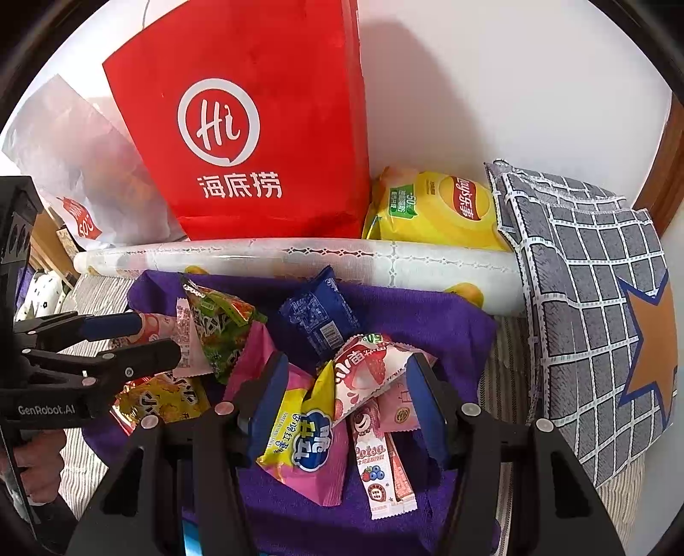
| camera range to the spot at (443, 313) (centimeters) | 19.2 |
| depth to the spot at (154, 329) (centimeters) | 18.0 |
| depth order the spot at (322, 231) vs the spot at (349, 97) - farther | spot at (322, 231) |
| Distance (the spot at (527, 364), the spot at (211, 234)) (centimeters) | 35.6 |
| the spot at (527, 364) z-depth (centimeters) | 18.6 |
